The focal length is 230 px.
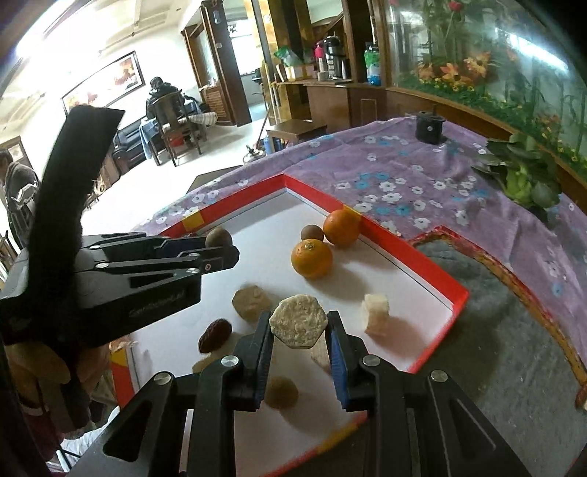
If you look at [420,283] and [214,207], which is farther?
[214,207]

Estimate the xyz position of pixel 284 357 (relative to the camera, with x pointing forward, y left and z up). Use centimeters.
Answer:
(14.9, 0.8, -6.8)

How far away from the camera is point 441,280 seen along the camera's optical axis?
0.494 ft

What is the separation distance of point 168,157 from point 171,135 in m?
0.649

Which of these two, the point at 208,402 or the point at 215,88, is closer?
the point at 208,402

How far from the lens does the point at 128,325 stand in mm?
73

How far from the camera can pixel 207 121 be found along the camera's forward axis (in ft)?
8.026

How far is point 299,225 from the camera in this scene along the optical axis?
247mm

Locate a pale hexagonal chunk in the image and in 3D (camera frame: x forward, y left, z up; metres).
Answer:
(298,326), at (0.102, -0.001, -0.030)

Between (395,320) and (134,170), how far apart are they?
434.7 centimetres

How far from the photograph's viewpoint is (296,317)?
10.3cm

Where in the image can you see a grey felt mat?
[513,349]

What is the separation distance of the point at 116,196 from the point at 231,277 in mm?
3489

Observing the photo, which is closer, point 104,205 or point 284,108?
point 284,108

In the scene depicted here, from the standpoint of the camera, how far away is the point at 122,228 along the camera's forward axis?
1.761m

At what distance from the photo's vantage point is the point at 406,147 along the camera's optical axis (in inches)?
14.16

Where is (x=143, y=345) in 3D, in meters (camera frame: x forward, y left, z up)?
(0.165, 0.141, -0.078)

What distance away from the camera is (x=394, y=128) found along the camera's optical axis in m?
0.418

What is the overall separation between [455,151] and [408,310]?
1.303 ft
